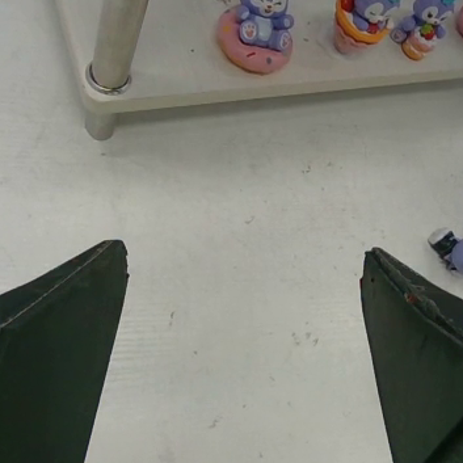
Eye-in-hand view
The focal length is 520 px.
Q: Measure the sideways offset of the corner leg at 100,126 from the jaws.
A: Left: 0.116 metres
Q: From the tips of the fingers, how far forward along the approach axis is the corner leg at 100,126?
A: Approx. 0.200 metres
